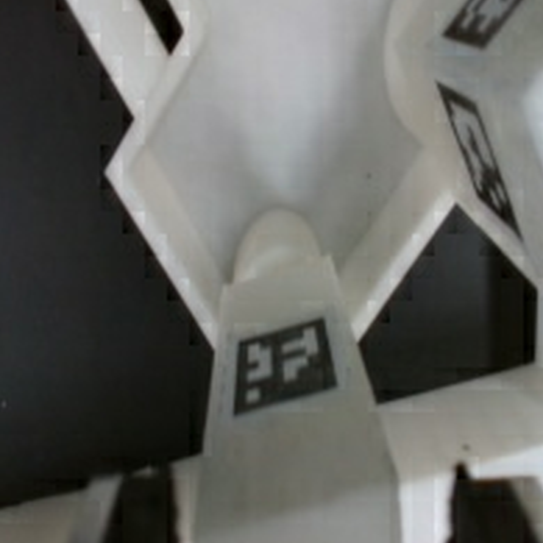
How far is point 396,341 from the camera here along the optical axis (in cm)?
16.6

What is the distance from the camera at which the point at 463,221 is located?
15.9cm

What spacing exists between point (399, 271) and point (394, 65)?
37 mm

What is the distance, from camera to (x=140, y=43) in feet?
0.427

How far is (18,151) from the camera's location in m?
0.148

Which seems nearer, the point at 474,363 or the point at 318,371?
the point at 318,371

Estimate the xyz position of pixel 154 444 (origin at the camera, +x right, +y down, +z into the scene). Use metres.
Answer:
(-0.045, 0.037, 0.169)

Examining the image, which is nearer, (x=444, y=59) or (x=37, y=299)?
(x=444, y=59)

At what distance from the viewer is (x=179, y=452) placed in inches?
6.72

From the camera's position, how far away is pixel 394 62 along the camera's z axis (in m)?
0.137

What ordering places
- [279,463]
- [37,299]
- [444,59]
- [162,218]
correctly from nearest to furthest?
1. [279,463]
2. [444,59]
3. [162,218]
4. [37,299]

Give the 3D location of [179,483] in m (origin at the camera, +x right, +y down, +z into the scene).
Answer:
(-0.034, 0.044, 0.164)

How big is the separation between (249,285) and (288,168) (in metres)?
0.040

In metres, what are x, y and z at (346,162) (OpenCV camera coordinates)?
(0.026, -0.021, 0.151)

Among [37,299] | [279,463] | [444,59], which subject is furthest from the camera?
[37,299]

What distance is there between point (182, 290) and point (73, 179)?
50 millimetres

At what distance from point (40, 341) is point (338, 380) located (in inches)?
4.83

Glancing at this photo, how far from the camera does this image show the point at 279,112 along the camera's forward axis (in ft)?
0.485

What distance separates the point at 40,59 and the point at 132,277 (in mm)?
48

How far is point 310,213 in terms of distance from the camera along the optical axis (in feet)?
0.506

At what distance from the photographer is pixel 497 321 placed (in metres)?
0.166

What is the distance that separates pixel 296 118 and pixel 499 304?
0.287 feet

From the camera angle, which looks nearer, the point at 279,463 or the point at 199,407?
the point at 279,463
